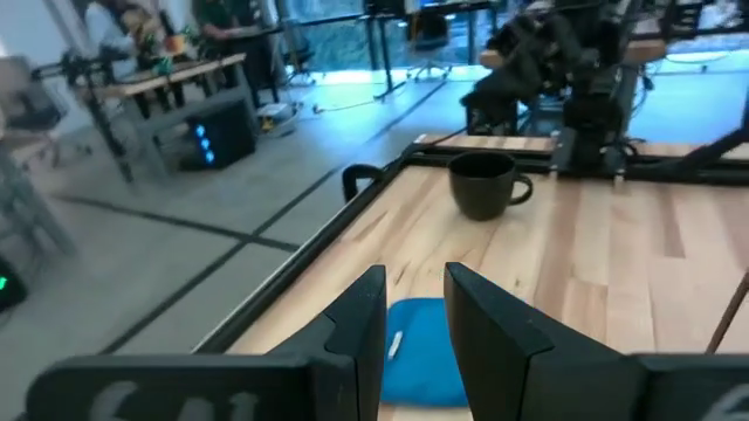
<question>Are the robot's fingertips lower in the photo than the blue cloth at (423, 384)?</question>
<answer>No.</answer>
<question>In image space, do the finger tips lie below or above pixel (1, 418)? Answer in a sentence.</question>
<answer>In the picture, the finger tips are above pixel (1, 418).</answer>
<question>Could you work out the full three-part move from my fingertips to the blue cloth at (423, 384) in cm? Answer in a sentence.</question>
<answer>Measured from the fingertips in the gripper frame, the blue cloth at (423, 384) lies 3.4 centimetres right, 23.3 centimetres down and 20.0 centimetres forward.</answer>
